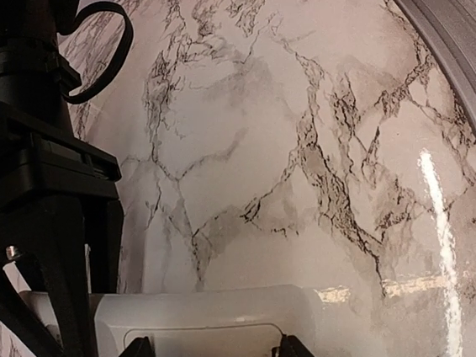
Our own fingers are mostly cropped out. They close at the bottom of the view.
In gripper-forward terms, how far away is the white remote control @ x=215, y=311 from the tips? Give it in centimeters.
1.3 centimeters.
